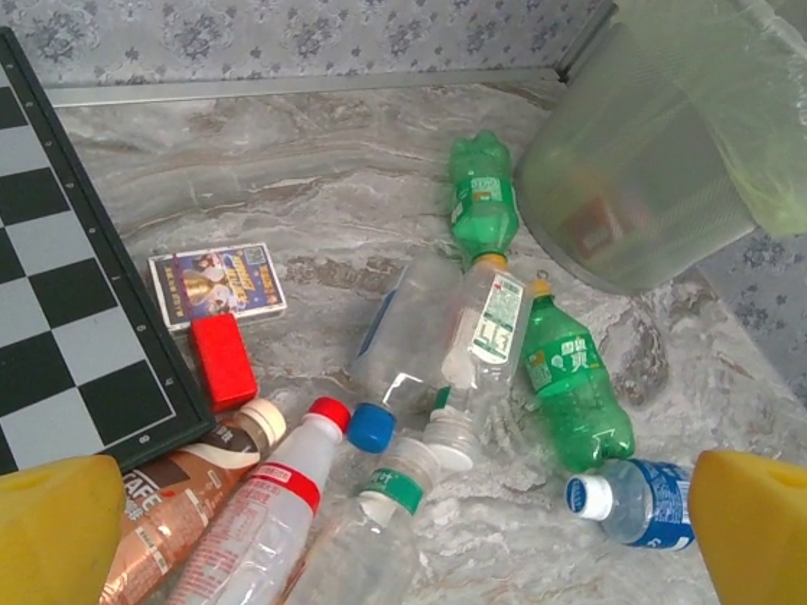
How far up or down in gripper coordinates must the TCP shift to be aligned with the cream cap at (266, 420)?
Down 17.0 centimetres.
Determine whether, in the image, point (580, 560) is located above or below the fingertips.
Below.
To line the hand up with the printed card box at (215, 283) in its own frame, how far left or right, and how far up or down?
Left 13.6 centimetres / down 11.3 centimetres.
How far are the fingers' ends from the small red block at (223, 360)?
Approx. 30.7 centimetres.
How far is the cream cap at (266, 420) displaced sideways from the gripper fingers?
Left 8.7 centimetres.
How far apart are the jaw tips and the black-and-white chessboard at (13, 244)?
Approx. 35.8 centimetres.
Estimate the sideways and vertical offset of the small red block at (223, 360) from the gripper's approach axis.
Left 11.9 centimetres / down 14.2 centimetres.
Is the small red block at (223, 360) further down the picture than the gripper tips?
No.
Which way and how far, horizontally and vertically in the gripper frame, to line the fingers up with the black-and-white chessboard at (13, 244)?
Left 24.4 centimetres / down 6.4 centimetres.
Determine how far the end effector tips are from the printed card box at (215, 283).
Approx. 34.9 centimetres.
